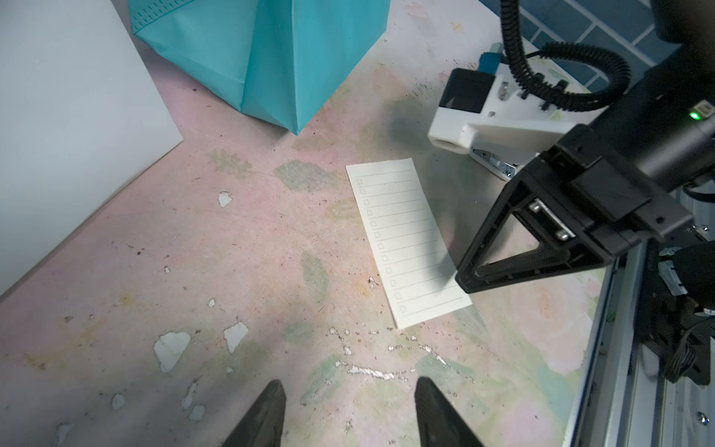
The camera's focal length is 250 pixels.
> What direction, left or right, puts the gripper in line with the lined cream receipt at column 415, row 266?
Right.
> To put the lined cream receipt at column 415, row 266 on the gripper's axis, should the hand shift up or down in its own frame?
Down.
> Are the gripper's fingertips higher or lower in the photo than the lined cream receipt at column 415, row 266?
Lower.
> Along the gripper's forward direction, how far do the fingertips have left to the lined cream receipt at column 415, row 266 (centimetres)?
11.4 cm.
